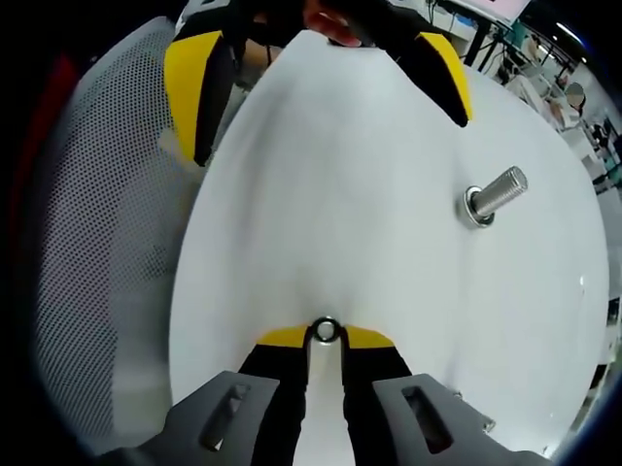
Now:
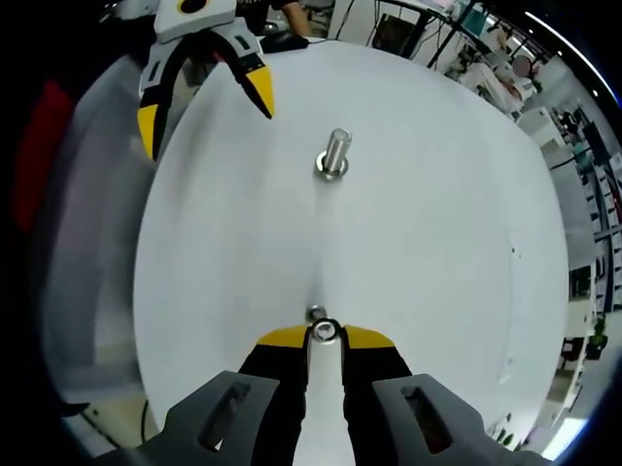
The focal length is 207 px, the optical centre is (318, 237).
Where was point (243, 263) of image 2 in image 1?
hidden
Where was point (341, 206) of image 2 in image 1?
[484, 261]
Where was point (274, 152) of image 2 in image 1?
[401, 175]
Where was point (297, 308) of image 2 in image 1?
hidden
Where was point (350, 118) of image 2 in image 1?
[470, 140]
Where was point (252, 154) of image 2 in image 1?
[369, 173]
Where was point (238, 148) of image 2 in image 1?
[345, 159]
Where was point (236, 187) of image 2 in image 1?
[352, 226]
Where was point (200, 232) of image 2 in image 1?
[291, 297]
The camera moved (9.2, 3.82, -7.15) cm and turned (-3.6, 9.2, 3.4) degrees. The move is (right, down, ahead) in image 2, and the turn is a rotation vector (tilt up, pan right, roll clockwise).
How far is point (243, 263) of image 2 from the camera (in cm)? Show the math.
In image 1: hidden, so can't triangulate
Estimated depth: about 19.9 cm
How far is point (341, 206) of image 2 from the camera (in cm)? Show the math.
In image 1: (484, 261)
Lens distortion: too large to triangulate
Estimated depth: about 22.5 cm
